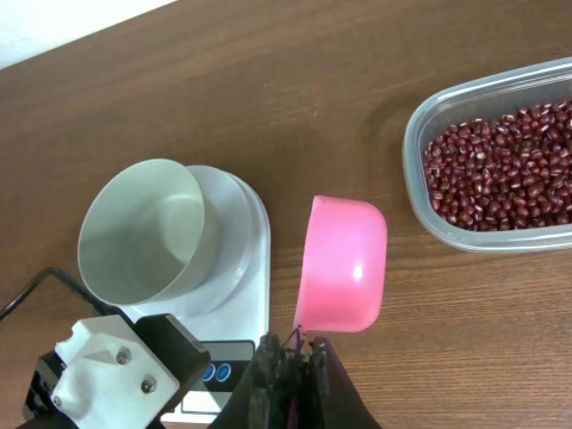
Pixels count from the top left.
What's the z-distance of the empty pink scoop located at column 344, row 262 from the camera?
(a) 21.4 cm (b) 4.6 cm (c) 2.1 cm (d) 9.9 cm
(d) 9.9 cm

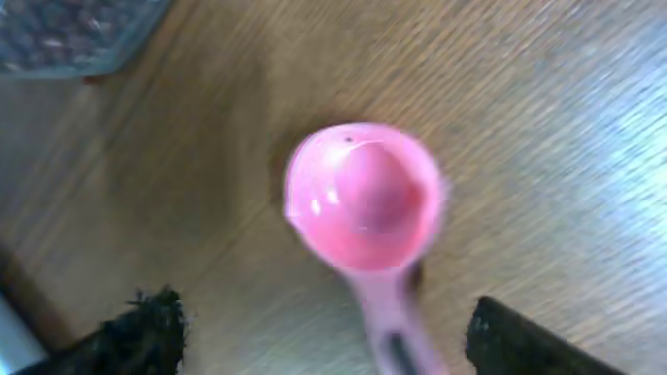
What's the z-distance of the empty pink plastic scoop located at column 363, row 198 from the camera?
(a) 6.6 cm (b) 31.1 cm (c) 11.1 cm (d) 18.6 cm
(c) 11.1 cm

